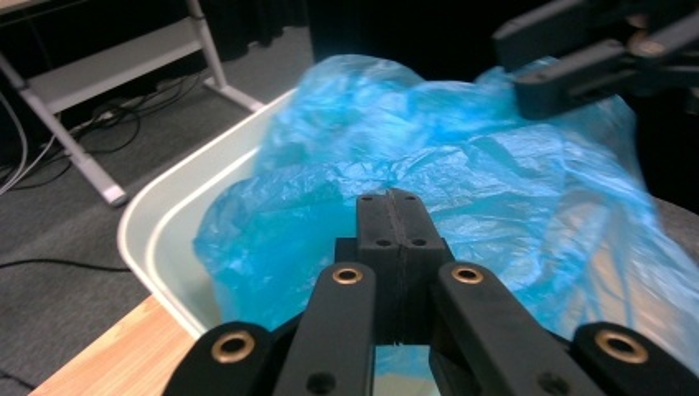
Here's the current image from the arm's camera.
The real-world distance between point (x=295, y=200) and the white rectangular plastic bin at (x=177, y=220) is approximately 8.1 centimeters.
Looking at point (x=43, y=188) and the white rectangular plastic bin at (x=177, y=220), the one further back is point (x=43, y=188).
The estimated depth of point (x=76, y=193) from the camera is 146.6 centimeters.
